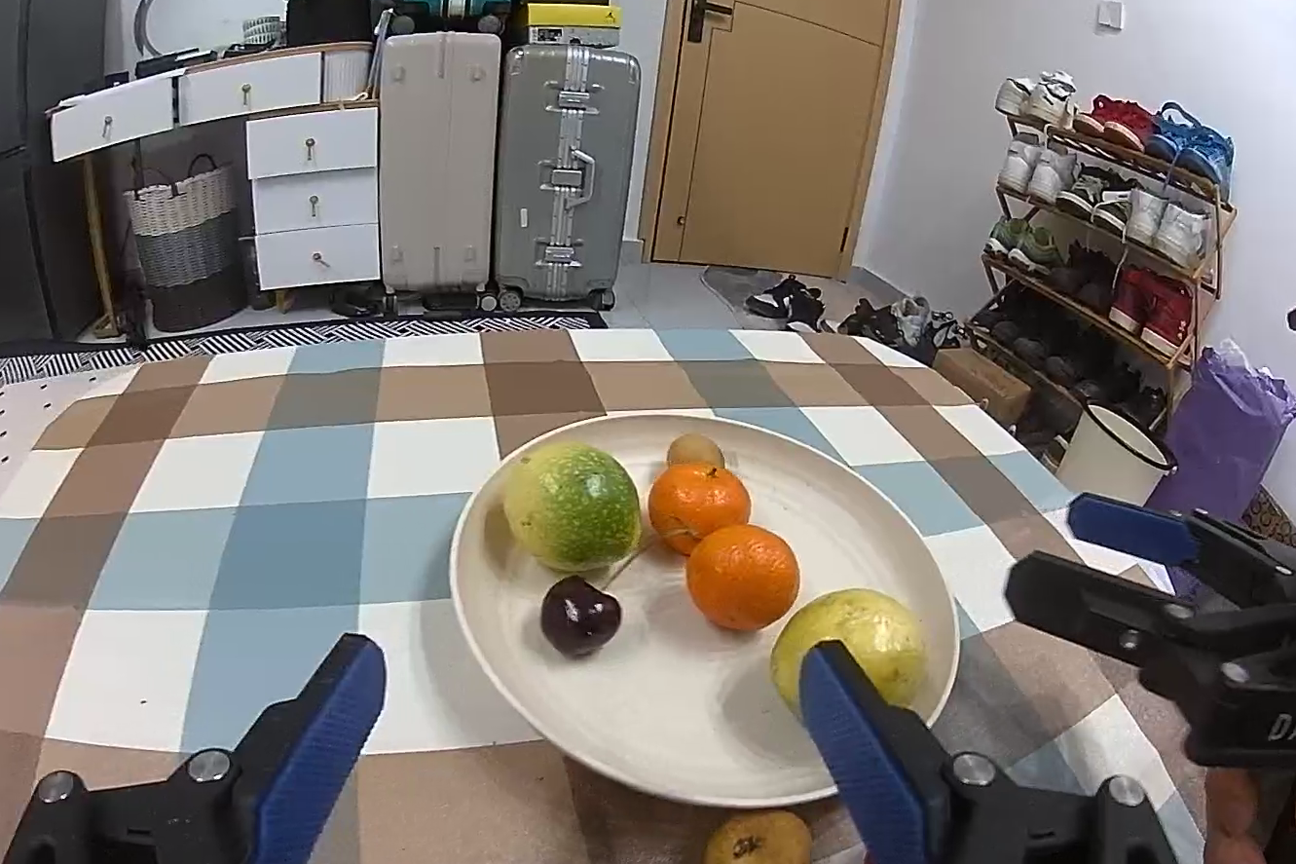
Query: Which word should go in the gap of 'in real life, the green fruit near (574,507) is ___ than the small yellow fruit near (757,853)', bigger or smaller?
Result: Bigger
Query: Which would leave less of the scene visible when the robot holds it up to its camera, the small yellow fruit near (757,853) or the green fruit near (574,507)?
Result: The green fruit
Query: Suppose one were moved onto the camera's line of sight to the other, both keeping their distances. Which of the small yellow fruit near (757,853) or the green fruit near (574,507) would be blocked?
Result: The green fruit
